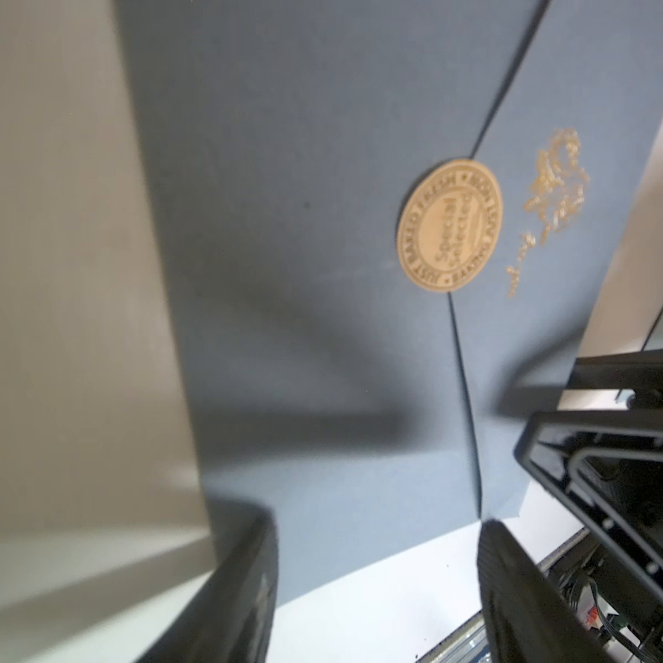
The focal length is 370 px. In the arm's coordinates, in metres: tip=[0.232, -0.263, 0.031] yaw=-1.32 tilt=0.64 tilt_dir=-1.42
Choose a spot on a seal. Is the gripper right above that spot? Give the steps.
Seal: pixel (450, 223)
Where the gripper would land: (343, 490)
Offset right in the picture ≈ 0.027 m
Offset up in the picture ≈ 0.069 m
Picture right, in the arm's axes = (cos(yaw), sin(yaw)) = (cos(-1.32), sin(-1.32)) = (0.248, -0.969)
Picture up, in the arm's axes = (-sin(yaw), cos(yaw)) = (0.969, 0.248)
Move = offset right × picture right + offset up × picture up = 0.027 × (0.248, -0.969) + 0.069 × (0.969, 0.248) = (0.074, -0.009) m
Target = tip + move = (0.232, -0.263) + (0.074, -0.009) = (0.306, -0.272) m
Distance to move = √(0.074² + (-0.009)²) = 0.075 m
Lined up (within 0.02 m)? 0.075 ≥ 0.02, so no
